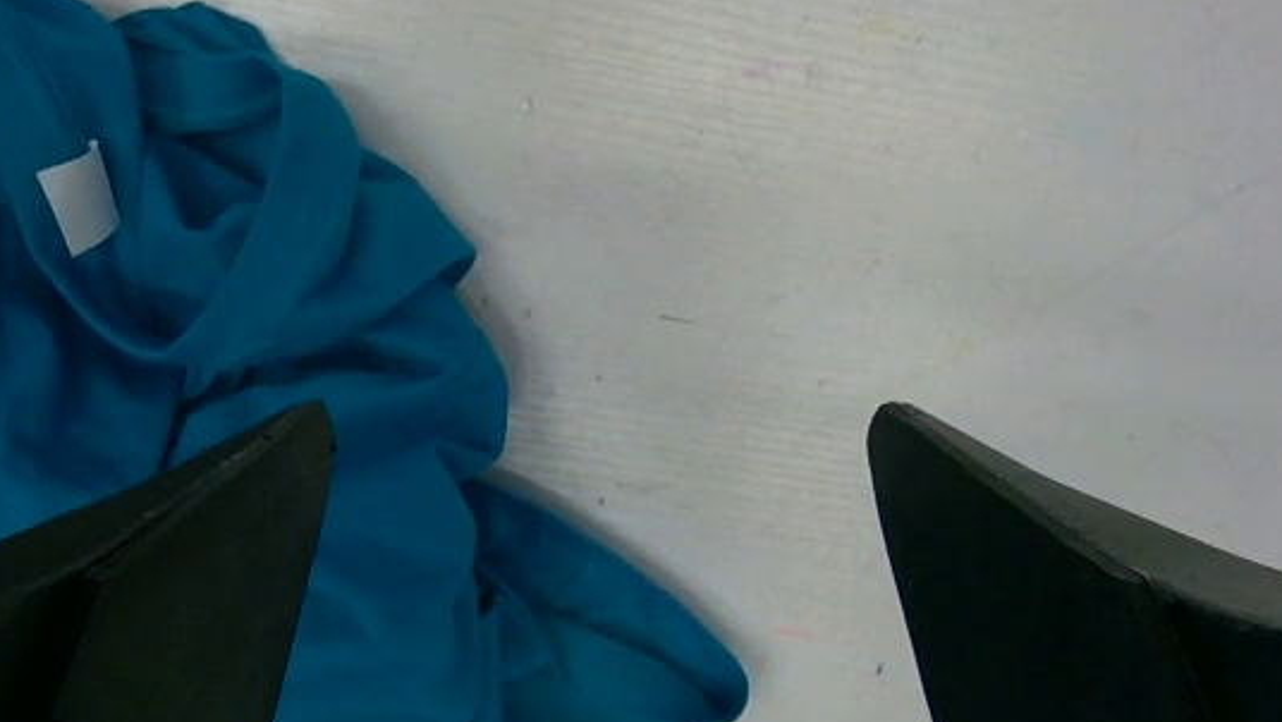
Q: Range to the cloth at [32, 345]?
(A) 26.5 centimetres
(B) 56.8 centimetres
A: A
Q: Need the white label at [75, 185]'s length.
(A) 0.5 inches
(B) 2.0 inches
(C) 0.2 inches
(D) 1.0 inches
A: D
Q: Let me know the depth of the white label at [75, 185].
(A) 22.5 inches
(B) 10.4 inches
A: B
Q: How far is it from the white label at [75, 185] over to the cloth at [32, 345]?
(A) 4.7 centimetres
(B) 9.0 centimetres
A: A
